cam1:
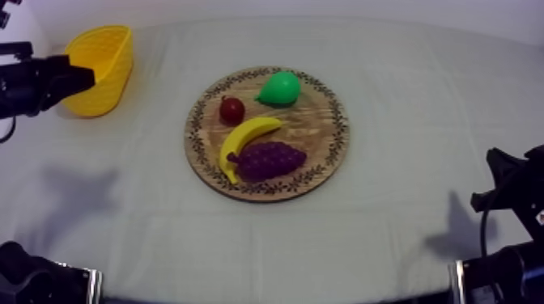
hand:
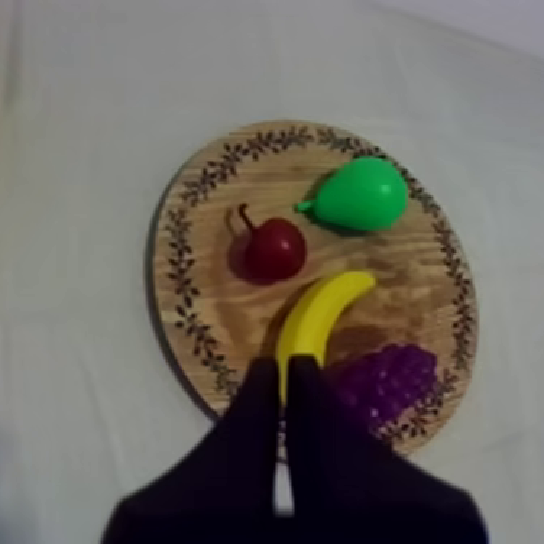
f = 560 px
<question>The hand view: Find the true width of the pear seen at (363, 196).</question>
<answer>0.080 m.</answer>
